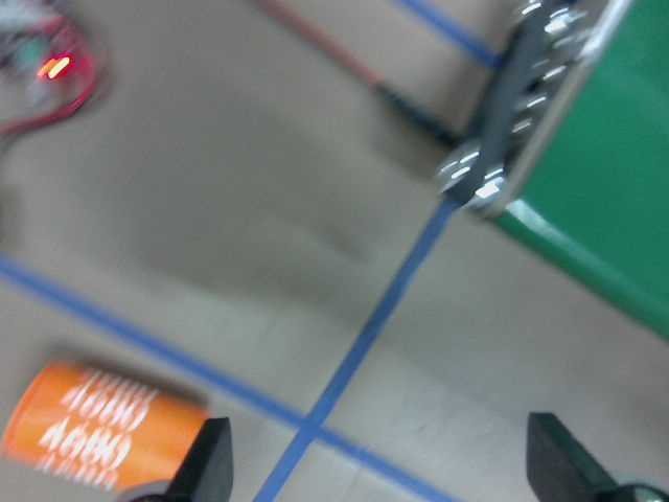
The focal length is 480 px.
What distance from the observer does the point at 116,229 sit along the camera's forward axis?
0.250 metres

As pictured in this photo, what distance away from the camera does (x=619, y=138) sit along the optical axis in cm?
21.4

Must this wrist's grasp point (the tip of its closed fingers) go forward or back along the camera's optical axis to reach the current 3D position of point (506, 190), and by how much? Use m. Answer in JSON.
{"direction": "forward", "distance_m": 0.048}

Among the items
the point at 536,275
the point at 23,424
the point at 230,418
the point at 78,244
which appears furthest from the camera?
the point at 536,275

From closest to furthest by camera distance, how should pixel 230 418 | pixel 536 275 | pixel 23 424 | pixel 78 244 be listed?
pixel 23 424
pixel 78 244
pixel 230 418
pixel 536 275

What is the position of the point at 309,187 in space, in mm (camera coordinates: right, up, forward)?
(-15, 36, 265)

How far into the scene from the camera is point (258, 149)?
0.849 feet

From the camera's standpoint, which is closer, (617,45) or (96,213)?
(617,45)

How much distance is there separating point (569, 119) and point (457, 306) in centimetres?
12.0

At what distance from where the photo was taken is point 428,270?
0.917 ft

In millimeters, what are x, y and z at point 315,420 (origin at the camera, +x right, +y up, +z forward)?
(-13, -95, 276)

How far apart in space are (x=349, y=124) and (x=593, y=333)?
196 mm

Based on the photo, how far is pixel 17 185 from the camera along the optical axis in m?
0.240

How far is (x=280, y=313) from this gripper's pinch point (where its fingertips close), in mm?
118

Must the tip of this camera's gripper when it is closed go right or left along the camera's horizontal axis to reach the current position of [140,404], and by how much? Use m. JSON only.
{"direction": "left", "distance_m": 0.105}

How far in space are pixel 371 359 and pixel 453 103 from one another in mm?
153

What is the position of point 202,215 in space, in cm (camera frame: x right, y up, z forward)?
(-7.1, 2.0, 25.7)

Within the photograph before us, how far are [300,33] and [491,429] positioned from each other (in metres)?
0.254

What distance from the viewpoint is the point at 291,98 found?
0.852 feet

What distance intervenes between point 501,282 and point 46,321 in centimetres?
25.0

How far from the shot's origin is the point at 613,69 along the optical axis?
212mm

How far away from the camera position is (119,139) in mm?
247

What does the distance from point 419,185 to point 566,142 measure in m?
0.084

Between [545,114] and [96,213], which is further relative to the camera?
[96,213]

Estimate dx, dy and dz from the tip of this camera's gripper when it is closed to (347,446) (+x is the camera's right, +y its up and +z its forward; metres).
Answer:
(-0.007, -0.054, 0.120)

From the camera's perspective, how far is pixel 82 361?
253 millimetres
